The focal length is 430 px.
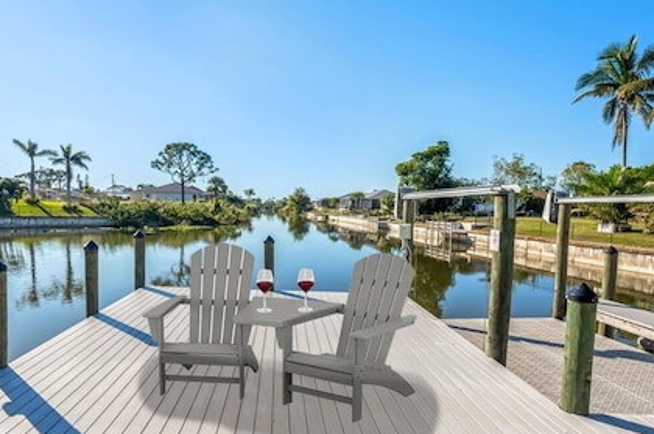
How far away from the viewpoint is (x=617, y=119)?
985 inches

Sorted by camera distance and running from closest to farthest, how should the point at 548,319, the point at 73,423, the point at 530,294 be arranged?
the point at 73,423 → the point at 548,319 → the point at 530,294

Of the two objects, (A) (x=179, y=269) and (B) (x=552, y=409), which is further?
(A) (x=179, y=269)

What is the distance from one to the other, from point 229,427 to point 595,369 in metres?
3.95

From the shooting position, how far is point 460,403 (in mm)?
2970

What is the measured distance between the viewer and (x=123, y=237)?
2408 centimetres

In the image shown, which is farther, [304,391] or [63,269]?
[63,269]

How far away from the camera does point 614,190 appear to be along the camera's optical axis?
59.3ft

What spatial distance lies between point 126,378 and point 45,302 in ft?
21.3

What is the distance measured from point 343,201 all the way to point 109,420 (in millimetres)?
75975

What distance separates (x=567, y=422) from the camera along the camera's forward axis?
2.74 meters

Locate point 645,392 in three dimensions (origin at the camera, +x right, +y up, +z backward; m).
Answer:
(2.76, -1.56, -4.00)

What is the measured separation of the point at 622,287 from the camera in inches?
467

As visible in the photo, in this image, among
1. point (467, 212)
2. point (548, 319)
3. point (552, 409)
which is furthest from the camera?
point (467, 212)

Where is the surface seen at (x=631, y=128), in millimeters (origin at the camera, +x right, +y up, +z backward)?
(15918, 4556, -25103)

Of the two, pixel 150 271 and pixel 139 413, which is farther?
pixel 150 271

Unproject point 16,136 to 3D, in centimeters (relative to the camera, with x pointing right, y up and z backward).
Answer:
(-3043, 787, -3970)

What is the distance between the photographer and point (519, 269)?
14.7 m

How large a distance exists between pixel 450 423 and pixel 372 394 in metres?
0.57

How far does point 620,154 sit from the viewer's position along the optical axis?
25062 millimetres

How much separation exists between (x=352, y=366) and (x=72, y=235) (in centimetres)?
2694

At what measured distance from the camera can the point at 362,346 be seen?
2.57 meters

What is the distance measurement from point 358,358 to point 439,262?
14.1m
